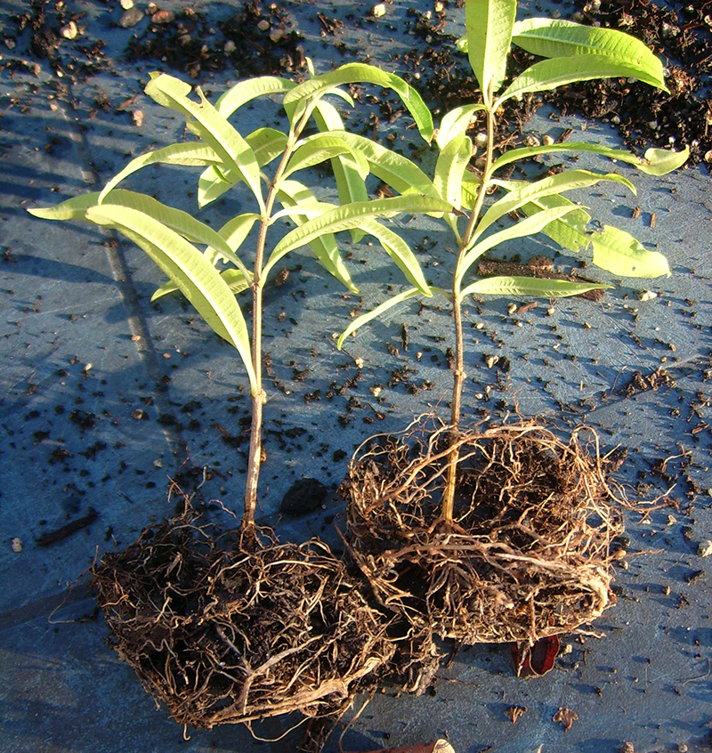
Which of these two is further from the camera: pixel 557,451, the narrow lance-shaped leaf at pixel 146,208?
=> pixel 557,451
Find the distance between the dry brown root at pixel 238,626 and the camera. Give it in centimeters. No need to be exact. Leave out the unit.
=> 28
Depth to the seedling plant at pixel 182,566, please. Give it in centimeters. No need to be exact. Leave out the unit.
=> 29
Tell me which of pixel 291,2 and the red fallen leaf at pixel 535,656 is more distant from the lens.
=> pixel 291,2
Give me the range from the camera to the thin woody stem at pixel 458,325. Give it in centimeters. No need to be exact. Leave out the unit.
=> 28
